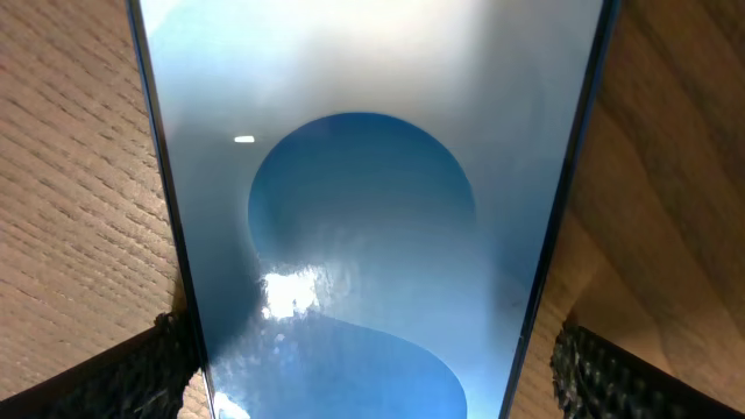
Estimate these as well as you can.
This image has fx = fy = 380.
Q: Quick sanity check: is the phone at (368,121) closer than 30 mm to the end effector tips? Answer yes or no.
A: no
